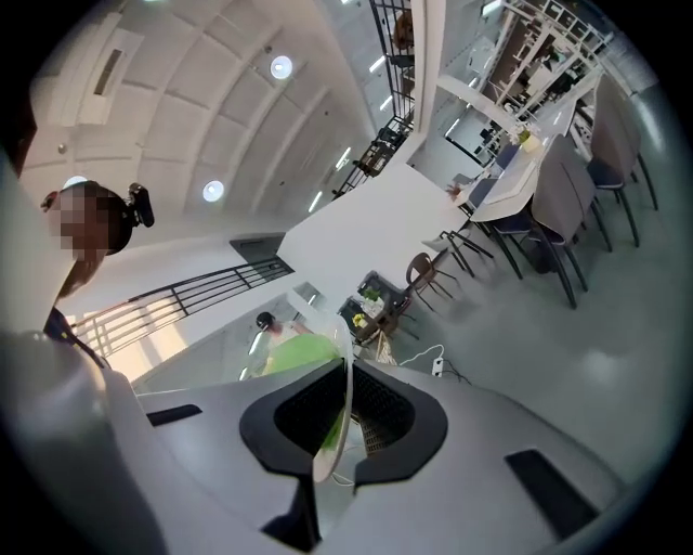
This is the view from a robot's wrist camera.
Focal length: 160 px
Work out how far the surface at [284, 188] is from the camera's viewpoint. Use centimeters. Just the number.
594.1

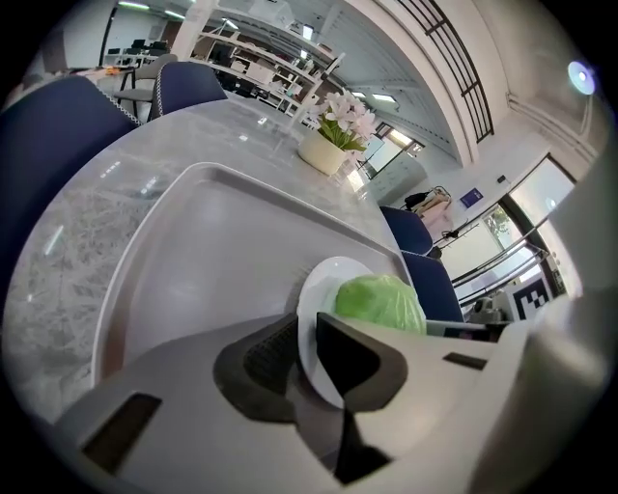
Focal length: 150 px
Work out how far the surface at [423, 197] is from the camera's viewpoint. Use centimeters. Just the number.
257.2

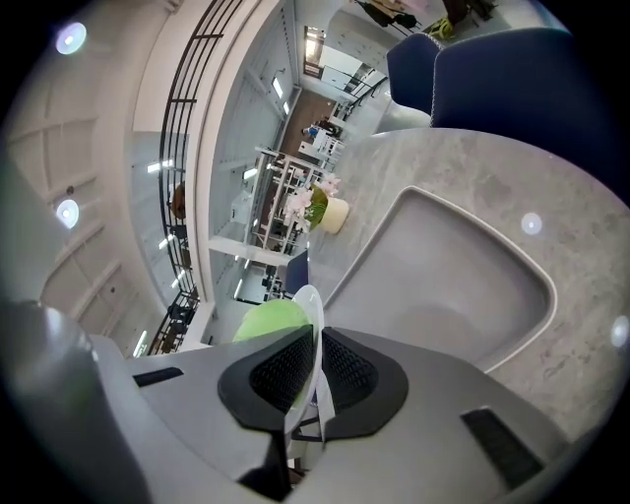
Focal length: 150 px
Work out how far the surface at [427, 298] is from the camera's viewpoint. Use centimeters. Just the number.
16.9

